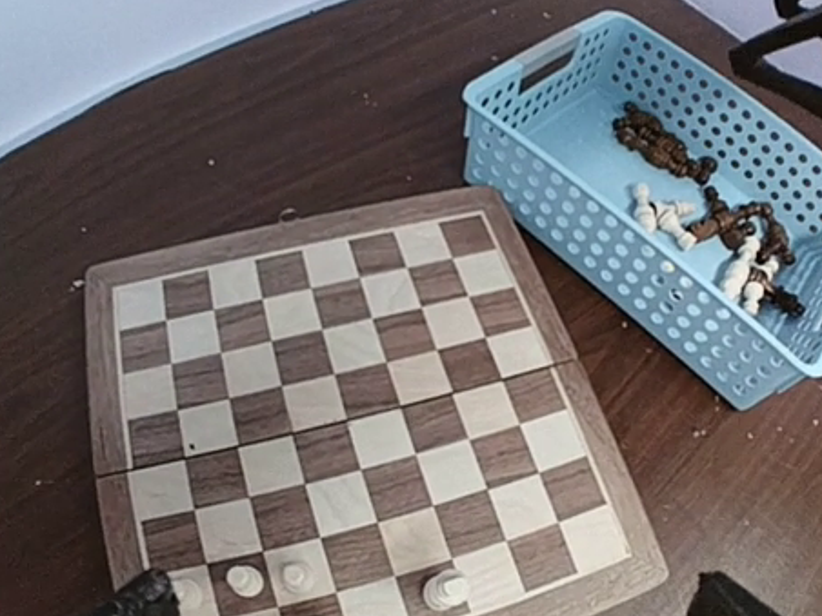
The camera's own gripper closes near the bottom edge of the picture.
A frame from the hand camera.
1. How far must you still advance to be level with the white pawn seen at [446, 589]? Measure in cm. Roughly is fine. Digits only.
13
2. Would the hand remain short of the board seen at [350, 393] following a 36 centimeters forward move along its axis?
No.
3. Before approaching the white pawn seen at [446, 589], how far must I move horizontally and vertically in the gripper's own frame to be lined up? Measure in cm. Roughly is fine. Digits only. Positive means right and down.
1, 16
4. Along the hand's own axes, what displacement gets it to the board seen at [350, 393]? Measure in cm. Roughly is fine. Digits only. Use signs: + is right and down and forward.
-5, 10, 22
